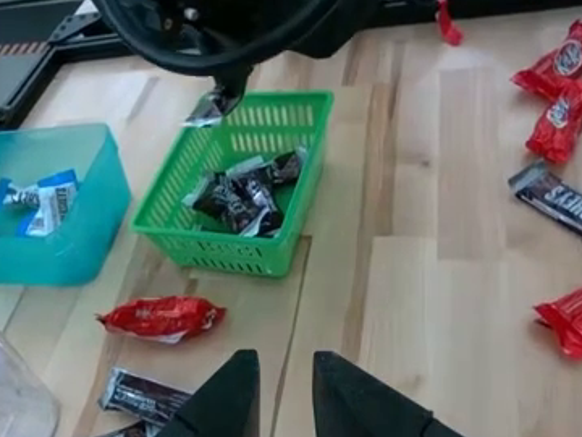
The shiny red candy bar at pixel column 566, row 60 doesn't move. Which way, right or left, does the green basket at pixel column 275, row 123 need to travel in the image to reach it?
Right
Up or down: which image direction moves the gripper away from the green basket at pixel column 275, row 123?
Down
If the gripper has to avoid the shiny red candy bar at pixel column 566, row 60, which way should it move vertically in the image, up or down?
Down
